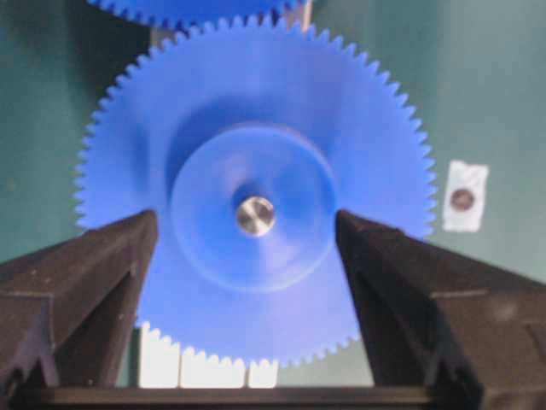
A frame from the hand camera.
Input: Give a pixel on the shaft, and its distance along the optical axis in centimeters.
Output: (254, 214), 17.3 centimetres
